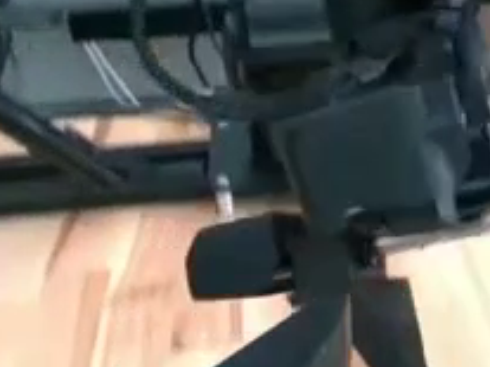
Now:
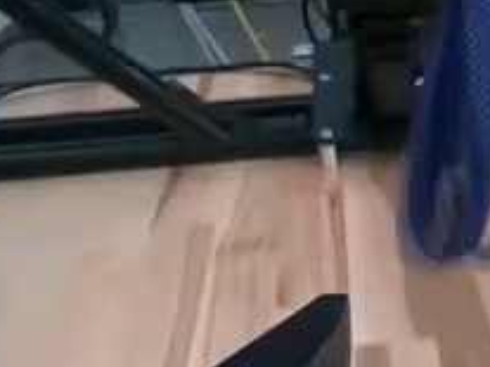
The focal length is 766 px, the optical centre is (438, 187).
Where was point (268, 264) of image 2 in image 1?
[164, 311]
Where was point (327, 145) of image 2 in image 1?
[224, 192]
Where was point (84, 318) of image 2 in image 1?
out of view
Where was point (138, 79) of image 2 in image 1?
[28, 126]
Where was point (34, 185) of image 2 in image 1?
out of view
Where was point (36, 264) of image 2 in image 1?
out of view
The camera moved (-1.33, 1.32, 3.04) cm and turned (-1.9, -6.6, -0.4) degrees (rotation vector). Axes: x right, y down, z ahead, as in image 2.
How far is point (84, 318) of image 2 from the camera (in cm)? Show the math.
In image 1: out of view, so can't triangulate
Estimated depth ≈ 43.1 cm
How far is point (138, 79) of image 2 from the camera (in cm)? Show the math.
In image 1: (28, 126)
Lens distortion: small
Without the rotation = (28, 126) rotated by (1.9, 6.6, 0.4) degrees = (135, 102)
Parallax in y = 102 − 79 = 23 px
Pixels from centre = 102 − 187 = -85 px
Depth = (focal length × move down − pixels from centre × move ahead) / parallax = (766 × 1.32 − (-85) × 3.04) / 23 = (1011.12 − (-258.4)) / 23 = 1269.52 / 23 = 55.2 cm
